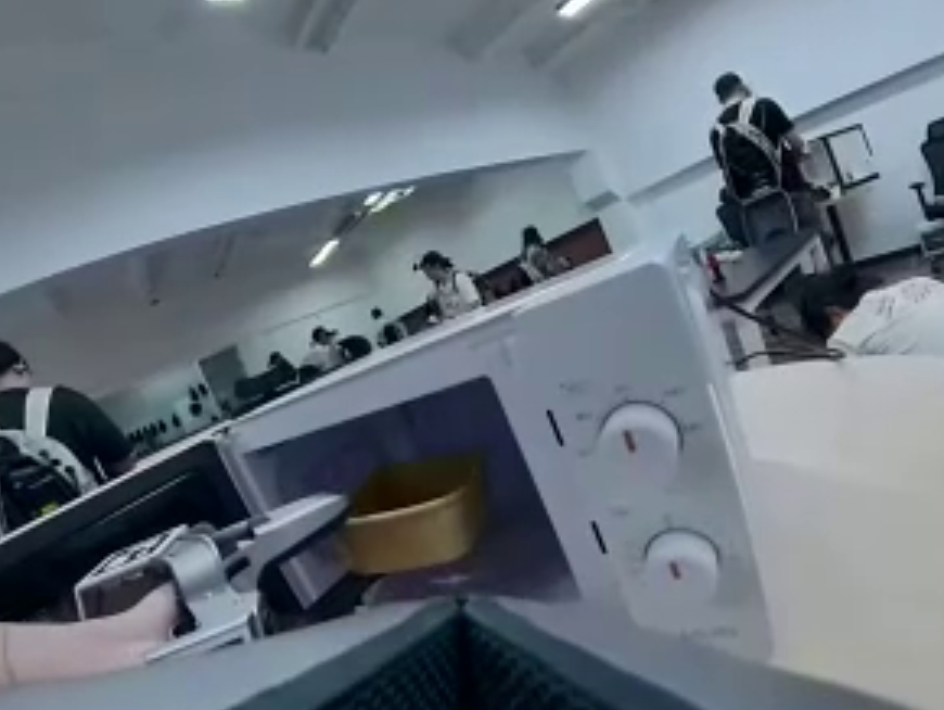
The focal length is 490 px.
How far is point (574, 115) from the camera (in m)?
4.92
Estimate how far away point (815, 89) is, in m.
3.25
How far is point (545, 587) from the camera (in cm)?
33.7
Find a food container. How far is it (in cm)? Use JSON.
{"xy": [418, 516], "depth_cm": 31.7}
